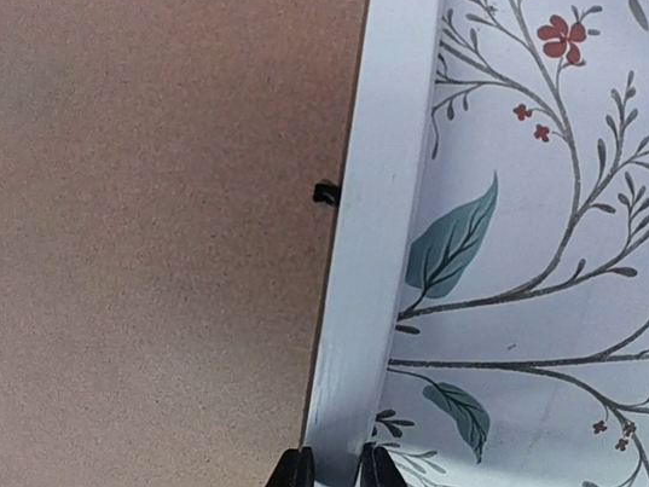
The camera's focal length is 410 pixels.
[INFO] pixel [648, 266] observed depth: 7.9 centimetres.
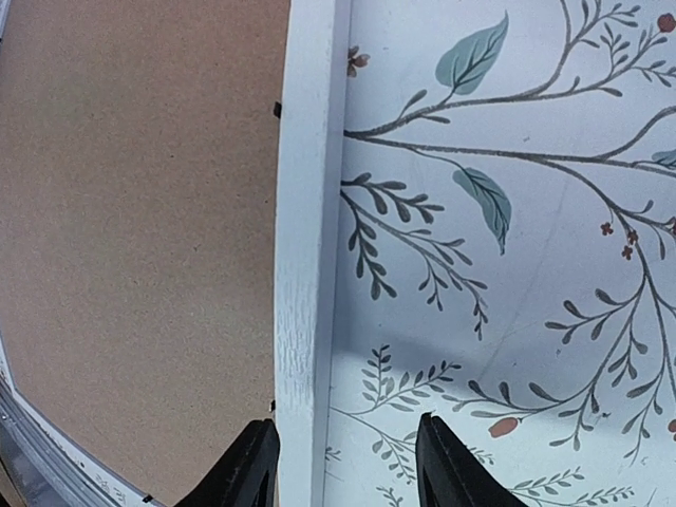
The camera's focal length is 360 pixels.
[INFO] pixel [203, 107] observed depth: 11.5 centimetres.
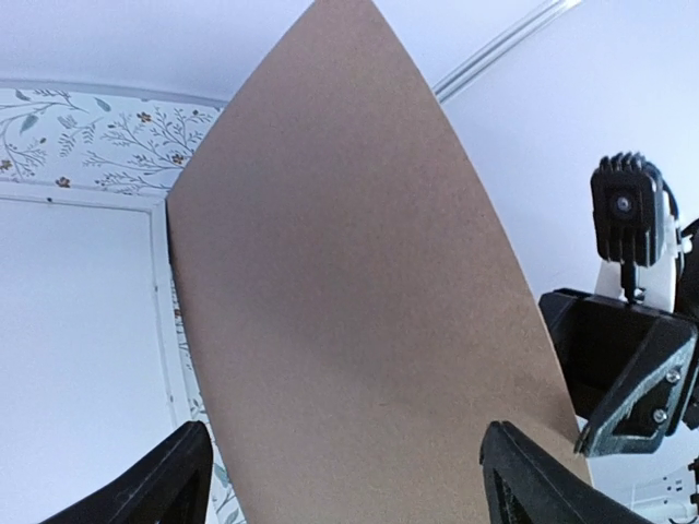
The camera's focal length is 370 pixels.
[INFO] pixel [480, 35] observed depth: 58.0 centimetres.
